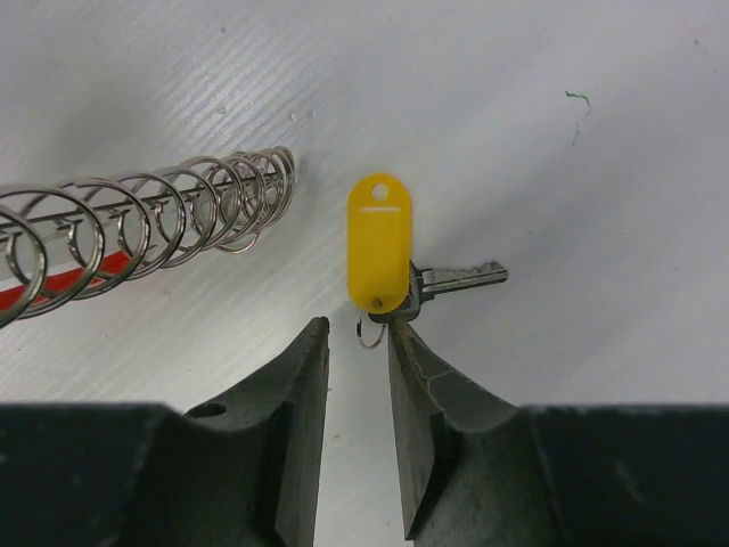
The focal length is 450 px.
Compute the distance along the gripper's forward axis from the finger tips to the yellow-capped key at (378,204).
Approximately 0.035 meters.
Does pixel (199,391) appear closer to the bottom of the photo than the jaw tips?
Yes.
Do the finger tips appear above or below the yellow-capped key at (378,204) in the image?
Below.
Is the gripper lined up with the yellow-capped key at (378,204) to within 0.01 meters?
No
